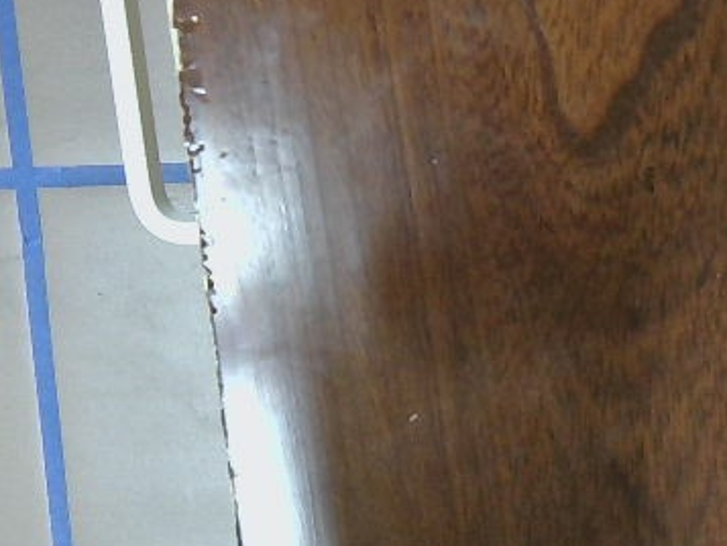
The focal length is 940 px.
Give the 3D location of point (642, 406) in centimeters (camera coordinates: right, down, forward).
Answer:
(7.4, 3.5, 24.6)

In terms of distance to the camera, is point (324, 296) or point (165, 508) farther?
point (165, 508)

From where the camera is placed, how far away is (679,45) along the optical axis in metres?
0.226

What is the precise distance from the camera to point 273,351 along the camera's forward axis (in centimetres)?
25.0

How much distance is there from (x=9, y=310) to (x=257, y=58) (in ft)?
0.972

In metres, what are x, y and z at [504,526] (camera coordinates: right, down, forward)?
(0.038, 0.069, 0.256)

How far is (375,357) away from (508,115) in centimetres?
7.1

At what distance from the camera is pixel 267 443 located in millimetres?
256

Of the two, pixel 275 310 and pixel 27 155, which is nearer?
pixel 275 310

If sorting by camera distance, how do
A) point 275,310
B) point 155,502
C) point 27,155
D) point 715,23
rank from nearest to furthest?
point 715,23, point 275,310, point 27,155, point 155,502

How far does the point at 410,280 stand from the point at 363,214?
21 millimetres

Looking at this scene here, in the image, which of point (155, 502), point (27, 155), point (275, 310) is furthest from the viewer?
point (155, 502)

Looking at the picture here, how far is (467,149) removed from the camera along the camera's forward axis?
0.235m

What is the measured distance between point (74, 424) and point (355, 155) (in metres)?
0.309

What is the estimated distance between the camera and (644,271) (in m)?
0.238

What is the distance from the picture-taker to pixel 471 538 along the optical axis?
0.258m

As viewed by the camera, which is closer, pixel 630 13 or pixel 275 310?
pixel 630 13

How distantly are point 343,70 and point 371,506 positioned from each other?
0.381 feet

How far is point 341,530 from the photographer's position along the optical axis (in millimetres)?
260

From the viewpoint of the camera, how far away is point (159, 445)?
488 millimetres

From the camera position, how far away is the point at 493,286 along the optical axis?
0.795 feet

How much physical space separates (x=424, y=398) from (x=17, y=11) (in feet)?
1.016

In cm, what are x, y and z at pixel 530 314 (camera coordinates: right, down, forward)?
(4.3, 1.1, 24.3)
